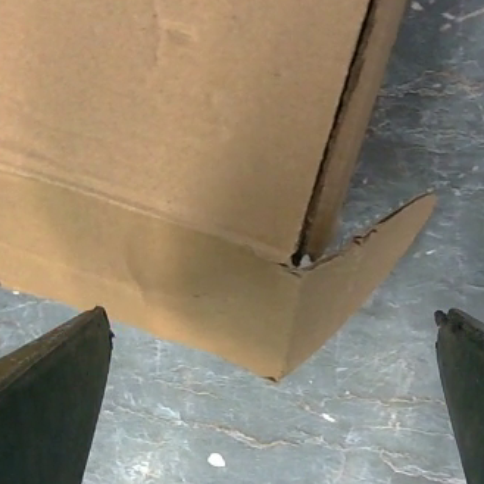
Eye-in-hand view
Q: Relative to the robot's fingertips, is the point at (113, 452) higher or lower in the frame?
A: In the frame, the point at (113, 452) appears lower than the robot's fingertips.
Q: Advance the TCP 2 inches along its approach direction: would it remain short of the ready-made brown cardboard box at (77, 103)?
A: no
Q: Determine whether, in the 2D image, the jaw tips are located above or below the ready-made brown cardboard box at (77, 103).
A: The jaw tips appear below the ready-made brown cardboard box at (77, 103) in the 2D image.
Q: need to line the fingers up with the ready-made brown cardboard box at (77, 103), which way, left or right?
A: Left, I think.
